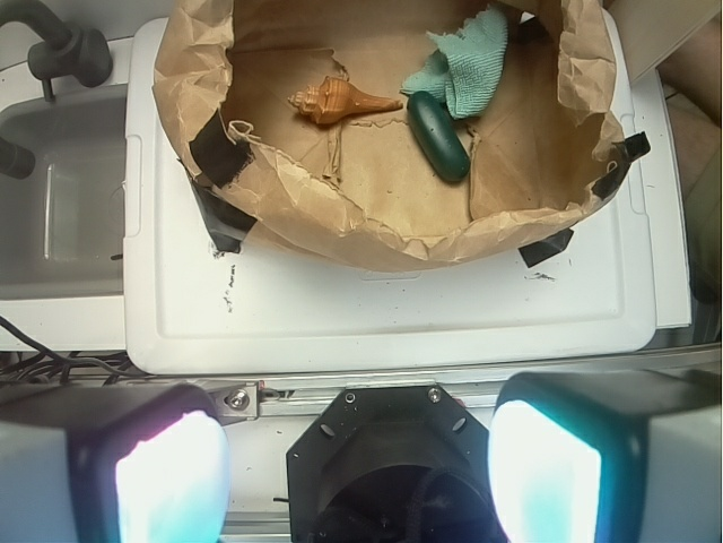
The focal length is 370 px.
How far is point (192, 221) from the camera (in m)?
0.290
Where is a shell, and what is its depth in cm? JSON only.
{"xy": [340, 102], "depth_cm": 26.6}
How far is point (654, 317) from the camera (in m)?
0.273
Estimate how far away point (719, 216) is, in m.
0.275
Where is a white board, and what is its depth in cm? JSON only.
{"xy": [384, 311], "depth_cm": 28.2}
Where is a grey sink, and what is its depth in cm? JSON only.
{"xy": [57, 204], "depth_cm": 37.5}
